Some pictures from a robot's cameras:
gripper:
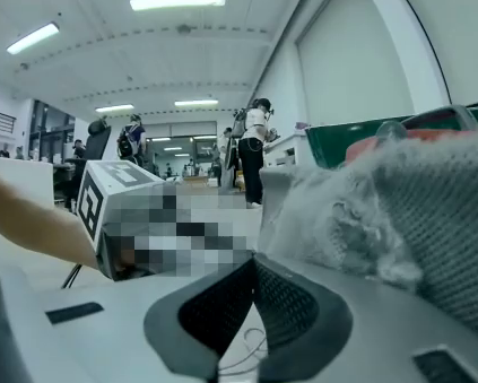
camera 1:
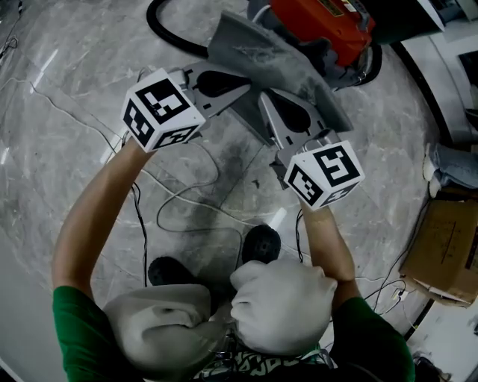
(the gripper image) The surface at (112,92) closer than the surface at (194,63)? No.
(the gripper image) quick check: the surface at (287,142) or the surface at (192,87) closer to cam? surface at (287,142)
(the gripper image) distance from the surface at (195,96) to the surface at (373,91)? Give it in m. 4.21
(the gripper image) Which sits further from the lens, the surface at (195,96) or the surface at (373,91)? surface at (195,96)
